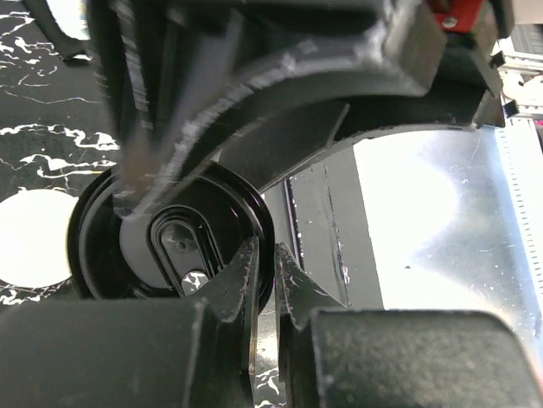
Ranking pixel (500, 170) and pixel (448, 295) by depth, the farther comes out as pixel (500, 170).
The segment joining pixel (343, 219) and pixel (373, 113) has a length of four hundred three millimetres.
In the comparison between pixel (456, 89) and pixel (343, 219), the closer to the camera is pixel (456, 89).
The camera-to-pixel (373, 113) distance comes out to one hundred sixteen millimetres.
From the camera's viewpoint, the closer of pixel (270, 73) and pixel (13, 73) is pixel (270, 73).
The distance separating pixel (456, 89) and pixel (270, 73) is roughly seventy millimetres.
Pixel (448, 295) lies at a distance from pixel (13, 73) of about six hundred ninety millimetres.
